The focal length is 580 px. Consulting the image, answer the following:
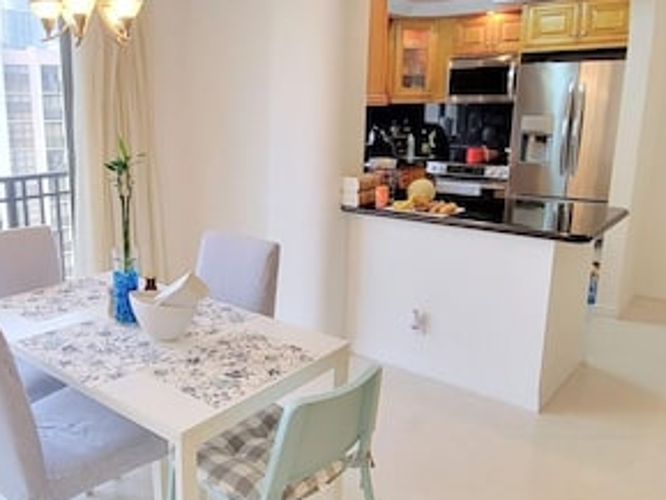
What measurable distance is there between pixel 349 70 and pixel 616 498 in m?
2.19

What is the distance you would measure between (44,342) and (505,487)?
1.81 metres

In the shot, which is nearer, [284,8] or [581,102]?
[284,8]

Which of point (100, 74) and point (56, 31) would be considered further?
point (100, 74)

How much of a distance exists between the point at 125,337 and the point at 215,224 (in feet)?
7.57

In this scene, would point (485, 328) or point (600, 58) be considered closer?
point (485, 328)

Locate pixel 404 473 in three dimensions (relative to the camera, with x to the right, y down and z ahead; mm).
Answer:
(238, 871, 2458)

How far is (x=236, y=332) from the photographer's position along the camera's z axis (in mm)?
1924

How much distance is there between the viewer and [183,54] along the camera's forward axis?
3.76 m

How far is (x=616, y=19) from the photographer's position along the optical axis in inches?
173

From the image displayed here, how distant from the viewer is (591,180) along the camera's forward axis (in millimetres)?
4529

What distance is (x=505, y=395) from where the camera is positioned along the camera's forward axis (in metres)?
3.13

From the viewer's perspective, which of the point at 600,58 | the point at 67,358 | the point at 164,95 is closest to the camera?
the point at 67,358

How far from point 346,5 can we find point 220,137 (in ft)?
4.18

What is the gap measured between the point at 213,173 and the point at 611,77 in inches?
108

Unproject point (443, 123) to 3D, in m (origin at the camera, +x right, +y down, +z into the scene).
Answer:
(0.88, -1.13, 5.38)

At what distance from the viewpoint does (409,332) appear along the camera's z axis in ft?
11.0

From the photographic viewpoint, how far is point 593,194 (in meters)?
4.54

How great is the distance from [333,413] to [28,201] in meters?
2.80

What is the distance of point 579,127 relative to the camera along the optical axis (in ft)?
14.7

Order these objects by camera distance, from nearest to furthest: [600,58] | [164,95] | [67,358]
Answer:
[67,358], [164,95], [600,58]

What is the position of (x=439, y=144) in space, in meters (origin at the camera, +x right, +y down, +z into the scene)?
(0.85, -0.96, 5.43)

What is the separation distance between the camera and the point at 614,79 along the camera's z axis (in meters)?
4.31
